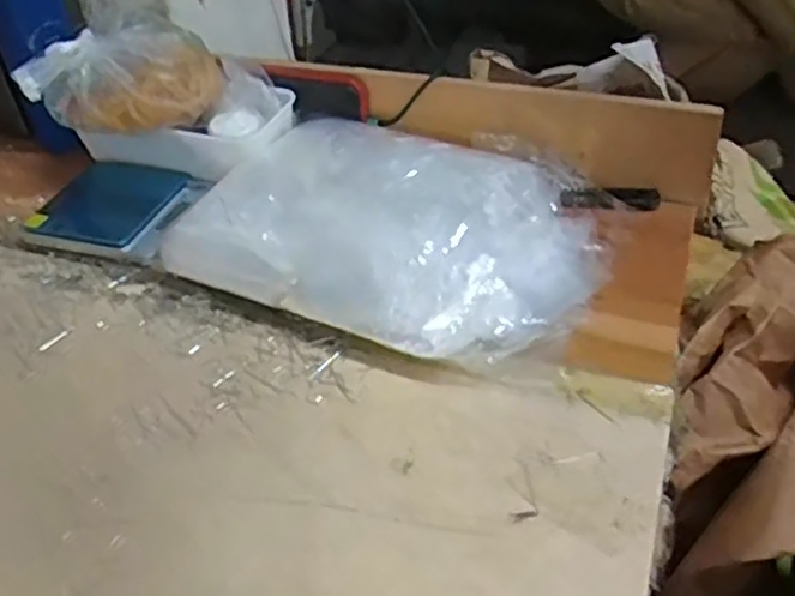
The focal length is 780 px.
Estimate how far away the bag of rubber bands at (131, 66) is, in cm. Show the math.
Edges: (20, 88), (218, 59)
Physical size: about 16.7 cm
Apparent size = sqrt((218 - 20)^2 + (88 - 59)^2) = 200 px
Depth = focal length * physical size / apparent size = 780 * 16.7 / 200 = 65.1 cm
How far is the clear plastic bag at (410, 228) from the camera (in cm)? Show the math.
Edges: (203, 195), (594, 293)
Physical size: about 30.4 cm
Apparent size = sqrt((594 - 203)^2 + (293 - 195)^2) = 403 px
Depth = focal length * physical size / apparent size = 780 * 30.4 / 403 = 58.8 cm
